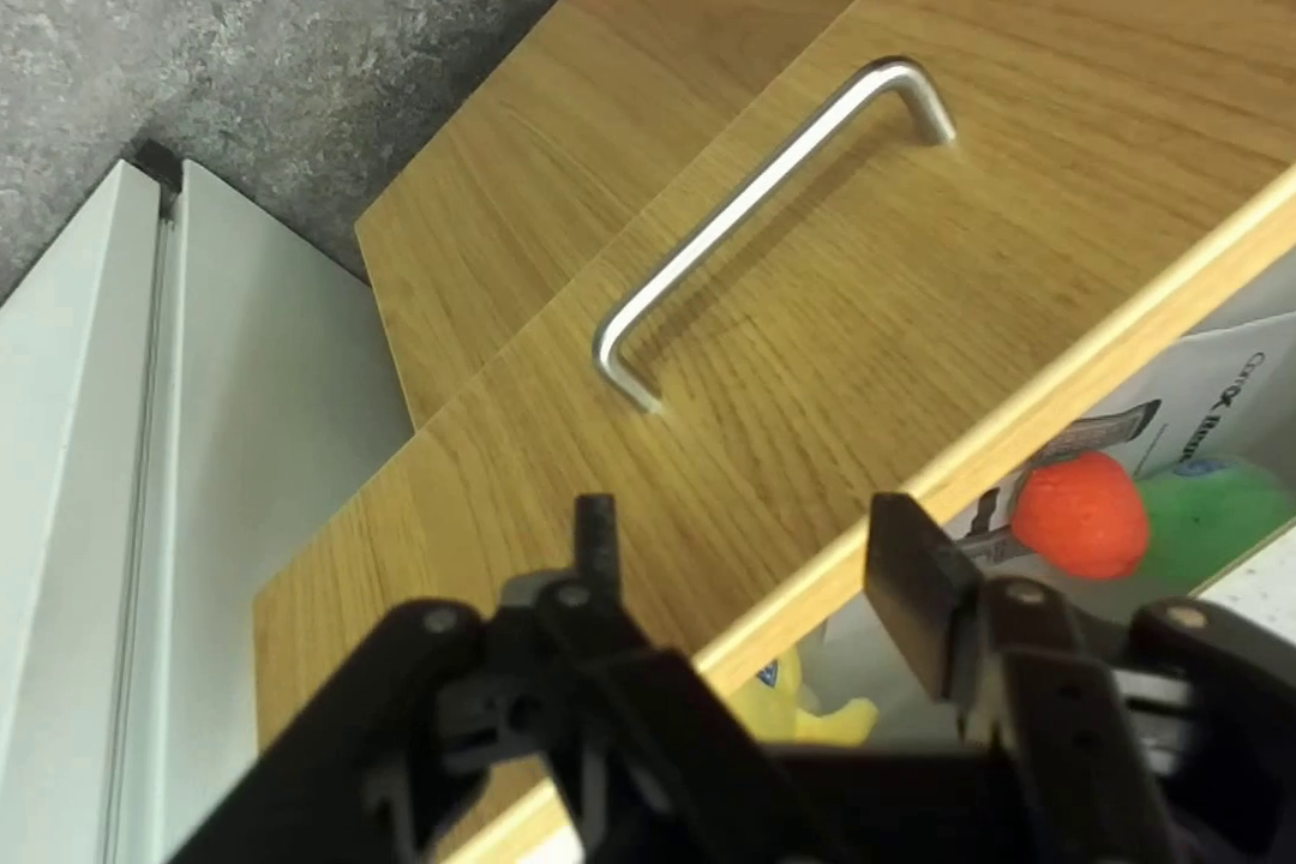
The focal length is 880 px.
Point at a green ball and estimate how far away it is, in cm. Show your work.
Position in the image: (1215, 499)
Edge pixels: (1147, 551), (1259, 467)
Apparent size = √((1259 - 1147)² + (551 - 467)²) = 140 px
Real size ≈ 6.3 cm
Distance from the camera = focal length · real size / apparent size = 880 · 6.3 / 140 = 39.6 cm
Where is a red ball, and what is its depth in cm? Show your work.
Position in the image: (1081, 520)
Edge pixels: (1054, 566), (1117, 463)
Apparent size = √((1117 - 1054)² + (566 - 463)²) = 121 px
Real size ≈ 5.2 cm
Distance from the camera = focal length · real size / apparent size = 880 · 5.2 / 121 = 37.8 cm
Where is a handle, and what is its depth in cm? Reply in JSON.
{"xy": [889, 73], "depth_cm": 20.6}
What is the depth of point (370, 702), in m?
0.101
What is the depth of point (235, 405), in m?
0.565
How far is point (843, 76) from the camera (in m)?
0.250
